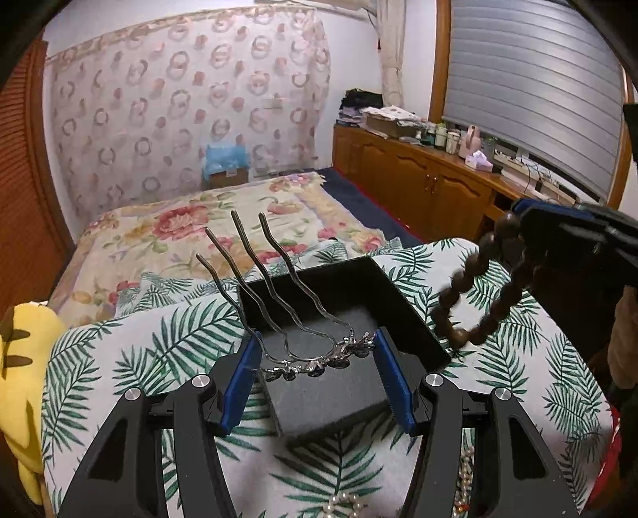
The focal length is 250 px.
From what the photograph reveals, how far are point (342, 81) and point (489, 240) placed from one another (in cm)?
229.0

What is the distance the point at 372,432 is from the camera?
159mm

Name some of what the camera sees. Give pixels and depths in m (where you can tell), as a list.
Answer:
- ring-patterned curtain (191, 111)
- silver hair comb (320, 362): 0.126 m
- grey roller blind (530, 79)
- floral quilt (207, 223): 0.927 m
- white cloth (132, 342): 0.194 m
- soft yellow plush (20, 358)

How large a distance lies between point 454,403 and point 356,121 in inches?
84.05

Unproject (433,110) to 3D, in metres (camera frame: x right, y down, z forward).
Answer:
(0.881, -1.233, 1.433)

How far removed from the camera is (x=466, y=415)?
61 mm

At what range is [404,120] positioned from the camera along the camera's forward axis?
1.355 meters

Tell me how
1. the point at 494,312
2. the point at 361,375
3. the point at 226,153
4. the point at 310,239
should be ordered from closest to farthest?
the point at 494,312 → the point at 361,375 → the point at 310,239 → the point at 226,153

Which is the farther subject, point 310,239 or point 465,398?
point 310,239

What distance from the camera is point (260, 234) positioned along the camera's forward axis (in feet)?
2.868

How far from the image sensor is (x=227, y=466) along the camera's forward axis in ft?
0.426

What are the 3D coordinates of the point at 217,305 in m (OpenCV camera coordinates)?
(-0.106, 0.037, 0.243)

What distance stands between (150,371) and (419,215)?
1.577 meters

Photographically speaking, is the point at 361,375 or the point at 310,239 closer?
the point at 361,375

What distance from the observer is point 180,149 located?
148.5cm

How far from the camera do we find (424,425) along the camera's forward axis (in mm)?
62

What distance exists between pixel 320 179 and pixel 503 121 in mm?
1336

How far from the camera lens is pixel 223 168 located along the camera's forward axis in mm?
1635
